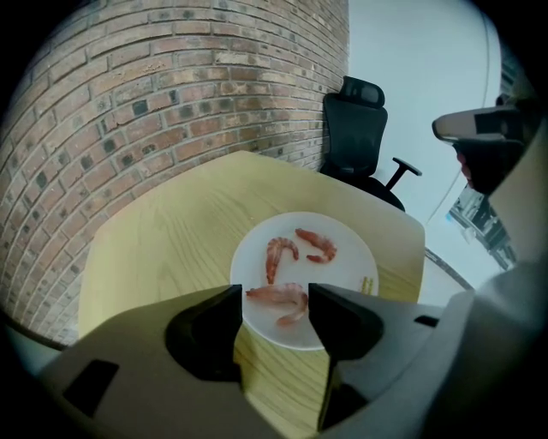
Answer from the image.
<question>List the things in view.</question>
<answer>Brick wall, table, plate, shrimp-like pieces, office chair, gripper</answer>
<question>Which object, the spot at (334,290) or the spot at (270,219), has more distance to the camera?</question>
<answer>The spot at (270,219)</answer>
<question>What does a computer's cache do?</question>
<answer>It keeps frequently used data close at hand so it can be accessed faster.</answer>
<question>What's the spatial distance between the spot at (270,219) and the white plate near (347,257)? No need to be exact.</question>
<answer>107 mm</answer>
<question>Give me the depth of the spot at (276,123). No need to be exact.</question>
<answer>533 mm</answer>
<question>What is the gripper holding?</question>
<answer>Nothing clearly; its jaws are open</answer>
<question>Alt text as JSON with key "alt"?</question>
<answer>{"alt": "Wide-angle view of an open gripper over a plate of pinkish shrimp-like pieces on a wooden table, near a brick wall and an office chair"}</answer>
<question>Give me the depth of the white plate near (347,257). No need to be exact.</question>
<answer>133 mm</answer>
